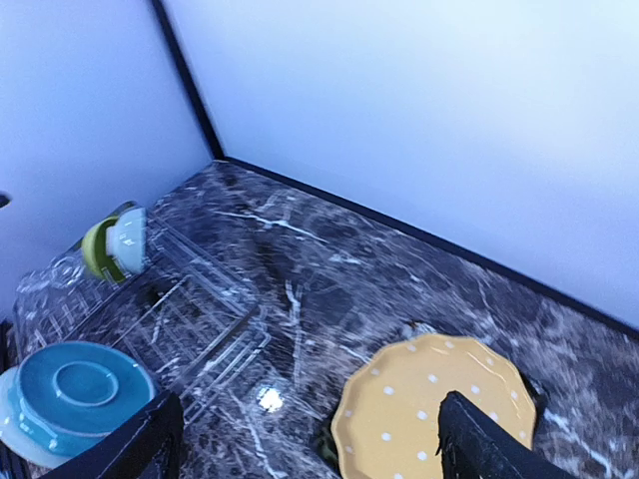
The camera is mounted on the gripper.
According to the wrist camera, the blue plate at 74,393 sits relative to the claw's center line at 8 inches down.
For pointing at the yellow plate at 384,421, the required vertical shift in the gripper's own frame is down.
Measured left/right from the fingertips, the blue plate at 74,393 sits 10 inches left.
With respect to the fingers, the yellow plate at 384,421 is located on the right.
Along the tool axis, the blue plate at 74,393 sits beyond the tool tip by 5 inches.
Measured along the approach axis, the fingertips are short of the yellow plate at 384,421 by 5 inches.
